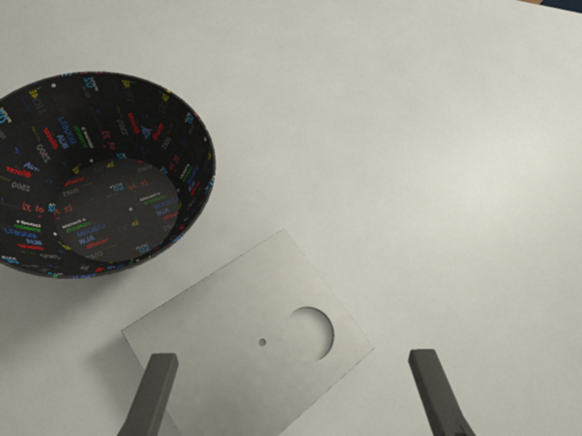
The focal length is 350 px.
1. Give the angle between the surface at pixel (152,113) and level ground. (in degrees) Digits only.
67
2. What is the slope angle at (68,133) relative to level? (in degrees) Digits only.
65
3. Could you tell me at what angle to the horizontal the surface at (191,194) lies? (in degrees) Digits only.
65
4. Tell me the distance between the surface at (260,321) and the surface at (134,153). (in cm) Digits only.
16
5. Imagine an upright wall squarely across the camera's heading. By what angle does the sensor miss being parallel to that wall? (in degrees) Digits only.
63
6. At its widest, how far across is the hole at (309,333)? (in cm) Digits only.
4
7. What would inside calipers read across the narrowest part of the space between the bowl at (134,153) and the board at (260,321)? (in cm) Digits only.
3
